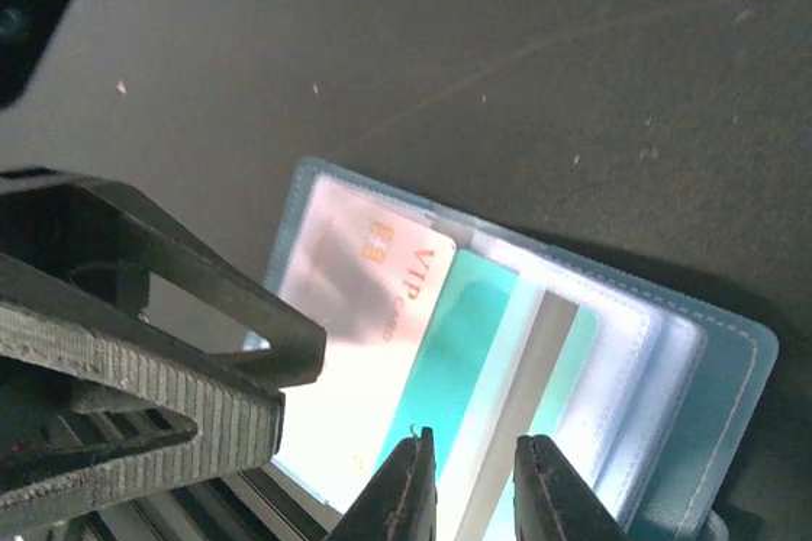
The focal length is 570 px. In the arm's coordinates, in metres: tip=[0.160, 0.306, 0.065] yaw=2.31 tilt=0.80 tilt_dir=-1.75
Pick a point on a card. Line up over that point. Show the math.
Card: at (369, 270)
Spot straight below the gripper: (566, 438)
Error right in the image ≈ -0.065 m
Error up in the image ≈ 0.044 m
Image right, in the arm's axes = (cos(yaw), sin(yaw)) = (cos(2.31), sin(2.31)) = (-0.674, 0.739)
Image up, in the arm's axes = (-sin(yaw), cos(yaw)) = (-0.739, -0.674)
Move = error right × image right + error up × image up = -0.065 × (-0.674, 0.739) + 0.044 × (-0.739, -0.674) = (0.011, -0.078) m
Target = tip + move = (0.160, 0.306) + (0.011, -0.078) = (0.171, 0.228) m
Length of the move = √(0.011² + (-0.078)²) = 0.079 m
Lined up before the move (within 0.02 m)? 0.079 ≥ 0.02, so no
